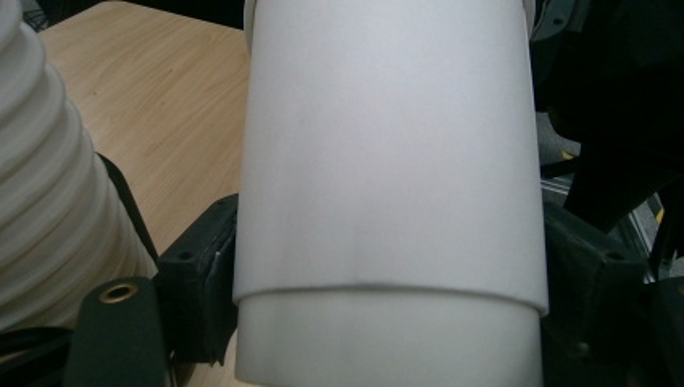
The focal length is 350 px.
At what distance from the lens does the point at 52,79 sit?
0.330 feet

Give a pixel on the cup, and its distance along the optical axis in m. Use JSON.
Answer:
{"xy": [386, 162], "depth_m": 0.061}

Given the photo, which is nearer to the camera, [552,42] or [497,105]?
[497,105]

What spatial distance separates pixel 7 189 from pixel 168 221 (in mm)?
203

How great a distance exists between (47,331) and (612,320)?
0.147 metres

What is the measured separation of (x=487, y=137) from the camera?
2.57 inches

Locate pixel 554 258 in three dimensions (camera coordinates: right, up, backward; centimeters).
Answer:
(4.3, -1.3, -7.1)

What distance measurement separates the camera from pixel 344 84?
0.213ft

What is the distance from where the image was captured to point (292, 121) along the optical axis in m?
0.067

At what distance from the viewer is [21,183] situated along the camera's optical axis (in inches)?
3.60

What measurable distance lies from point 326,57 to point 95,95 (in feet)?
1.334

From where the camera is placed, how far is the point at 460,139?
0.208 ft

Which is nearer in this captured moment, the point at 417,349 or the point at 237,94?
the point at 417,349

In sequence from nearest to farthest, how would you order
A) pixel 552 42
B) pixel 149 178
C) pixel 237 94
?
pixel 552 42 < pixel 149 178 < pixel 237 94

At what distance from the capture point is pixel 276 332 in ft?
0.201

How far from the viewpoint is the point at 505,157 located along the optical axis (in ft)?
0.217

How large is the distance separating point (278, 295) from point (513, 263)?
0.042 metres

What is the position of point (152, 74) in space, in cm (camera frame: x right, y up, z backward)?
(-22.2, 13.9, -40.7)
